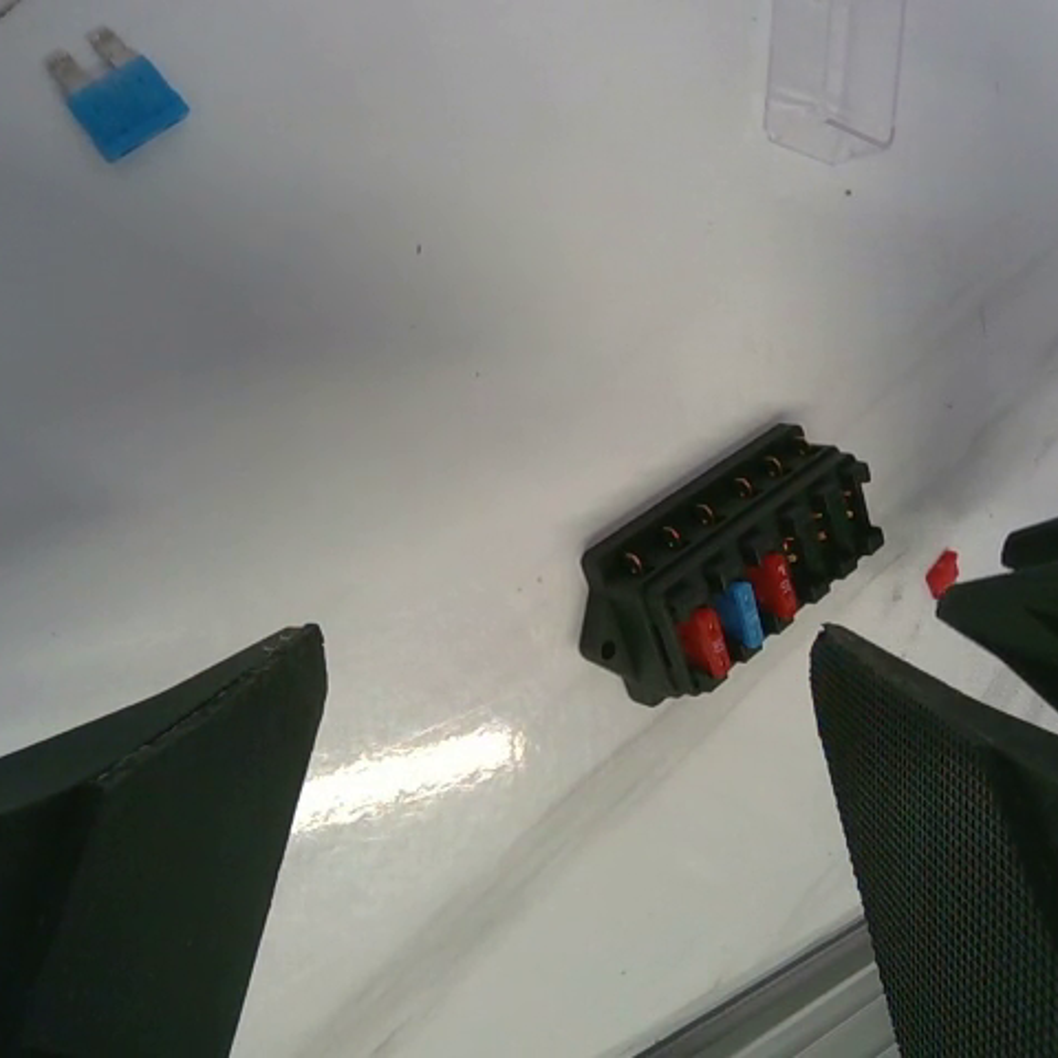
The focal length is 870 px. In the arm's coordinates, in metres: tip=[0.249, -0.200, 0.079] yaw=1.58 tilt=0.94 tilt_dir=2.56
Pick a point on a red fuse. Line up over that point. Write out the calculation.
Red fuse: at (702, 633)
Where the gripper would land: (362, 576)
Offset right in the image ≈ 0.077 m
Offset up in the image ≈ -0.019 m
Image right, in the arm's axes = (cos(yaw), sin(yaw)) = (cos(1.58), sin(1.58)) = (-0.009, 1.000)
Image up, in the arm's axes = (-sin(yaw), cos(yaw)) = (-1.000, -0.009)
Move = offset right × image right + offset up × image up = 0.077 × (-0.009, 1.000) + (-0.019) × (-1.000, -0.009) = (0.018, 0.077) m
Goal = tip + move = (0.249, -0.200) + (0.018, 0.077) = (0.267, -0.123) m
Length of the move = √(0.018² + 0.077²) = 0.079 m
Lined up before the move (within 0.02 m)? 0.079 ≥ 0.02, so no
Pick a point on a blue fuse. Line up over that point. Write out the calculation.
Blue fuse: at (122, 104)
Where the gripper would land: (362, 576)
Offset right in the image ≈ -0.046 m
Offset up in the image ≈ 0.097 m
Image right, in the arm's axes = (cos(yaw), sin(yaw)) = (cos(1.58), sin(1.58)) = (-0.009, 1.000)
Image up, in the arm's axes = (-sin(yaw), cos(yaw)) = (-1.000, -0.009)
Move = offset right × image right + offset up × image up = -0.046 × (-0.009, 1.000) + 0.097 × (-1.000, -0.009) = (-0.097, -0.047) m
Goal = tip + move = (0.249, -0.200) + (-0.097, -0.047) = (0.152, -0.247) m
Length of the move = √((-0.097)² + (-0.047)²) = 0.108 m
Lined up before the move (within 0.02 m)? 0.108 ≥ 0.02, so no
